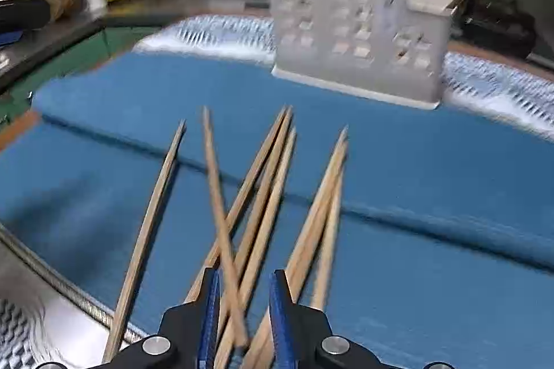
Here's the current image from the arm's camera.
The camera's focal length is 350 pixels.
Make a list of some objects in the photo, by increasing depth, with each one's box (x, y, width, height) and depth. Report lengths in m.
wooden chopstick: [203, 106, 46, 241], 0.195 m
wooden chopstick: [102, 120, 84, 243], 0.205 m
wooden chopstick: [184, 106, 104, 197], 0.257 m

